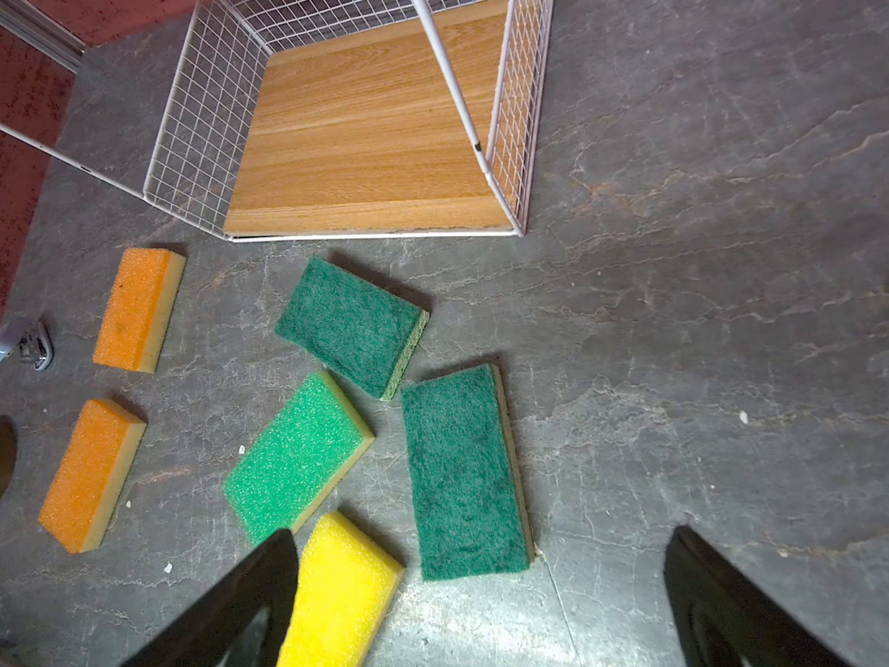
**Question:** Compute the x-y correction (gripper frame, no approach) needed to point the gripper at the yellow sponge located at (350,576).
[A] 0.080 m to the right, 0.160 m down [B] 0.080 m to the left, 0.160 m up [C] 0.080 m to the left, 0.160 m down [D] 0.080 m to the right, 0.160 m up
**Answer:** [C] 0.080 m to the left, 0.160 m down

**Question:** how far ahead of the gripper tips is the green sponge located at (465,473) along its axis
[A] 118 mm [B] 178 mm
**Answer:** [A] 118 mm

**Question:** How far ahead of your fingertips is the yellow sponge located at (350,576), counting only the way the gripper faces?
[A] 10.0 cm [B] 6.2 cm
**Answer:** [A] 10.0 cm

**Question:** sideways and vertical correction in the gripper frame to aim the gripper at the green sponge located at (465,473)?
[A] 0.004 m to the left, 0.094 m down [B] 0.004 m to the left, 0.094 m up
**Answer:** [A] 0.004 m to the left, 0.094 m down

